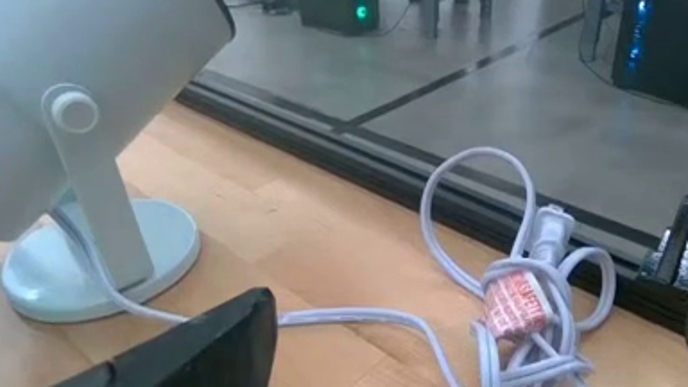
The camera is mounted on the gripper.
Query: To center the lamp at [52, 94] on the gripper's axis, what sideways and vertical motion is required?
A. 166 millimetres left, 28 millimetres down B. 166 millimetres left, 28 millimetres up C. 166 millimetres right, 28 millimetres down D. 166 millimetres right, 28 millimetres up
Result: B.
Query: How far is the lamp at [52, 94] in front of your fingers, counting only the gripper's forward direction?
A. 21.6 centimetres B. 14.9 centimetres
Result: B.
